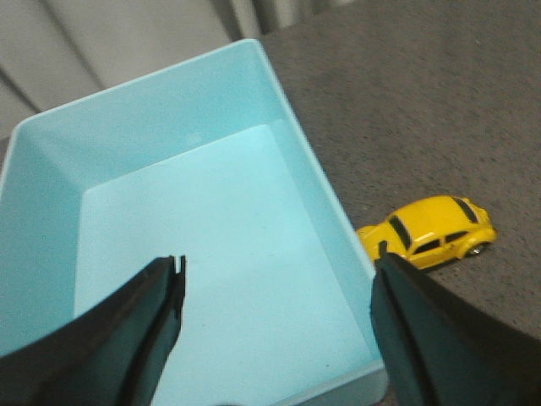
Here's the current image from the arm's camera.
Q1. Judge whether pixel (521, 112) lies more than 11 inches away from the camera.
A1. Yes

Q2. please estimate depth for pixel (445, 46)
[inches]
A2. ~18.7 inches

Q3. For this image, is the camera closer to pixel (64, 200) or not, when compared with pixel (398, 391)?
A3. No

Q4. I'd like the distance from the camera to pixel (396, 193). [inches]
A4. ~14.2 inches

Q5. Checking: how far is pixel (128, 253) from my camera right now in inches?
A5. ~15.2 inches

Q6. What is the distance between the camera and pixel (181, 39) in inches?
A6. ~22.2 inches

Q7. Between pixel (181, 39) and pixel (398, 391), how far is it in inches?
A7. ~21.6 inches

